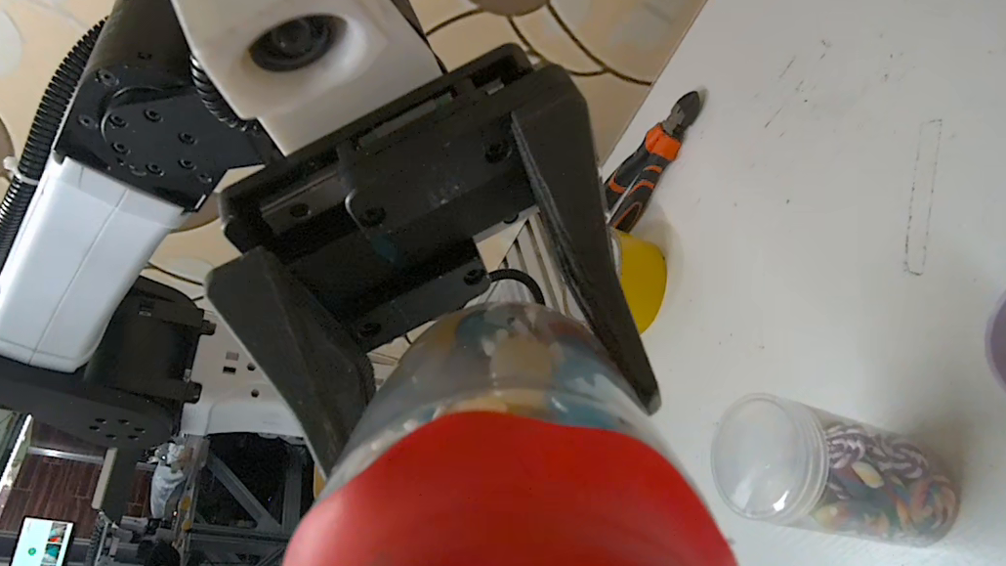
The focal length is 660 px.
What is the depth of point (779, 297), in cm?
45.5
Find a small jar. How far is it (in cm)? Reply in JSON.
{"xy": [804, 466], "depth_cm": 27.8}
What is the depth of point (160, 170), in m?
0.28
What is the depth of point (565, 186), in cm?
18.0
